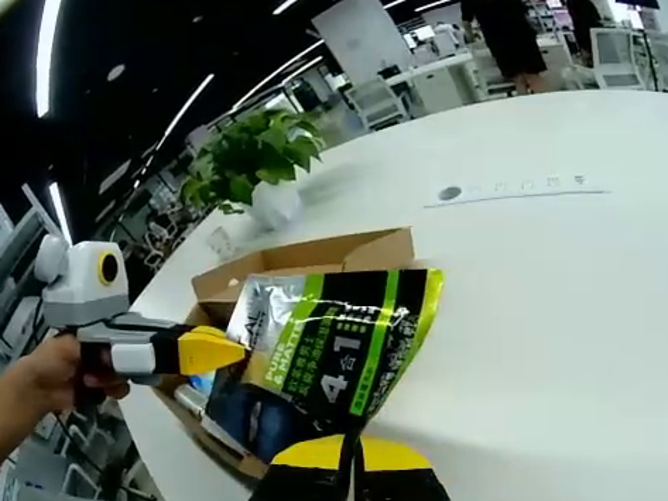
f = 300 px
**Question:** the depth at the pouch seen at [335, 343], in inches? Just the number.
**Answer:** 5.7

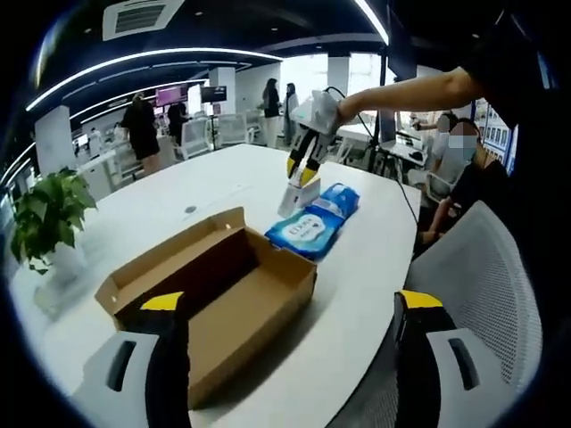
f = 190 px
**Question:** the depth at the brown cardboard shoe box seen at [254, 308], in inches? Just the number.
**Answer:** 11.2

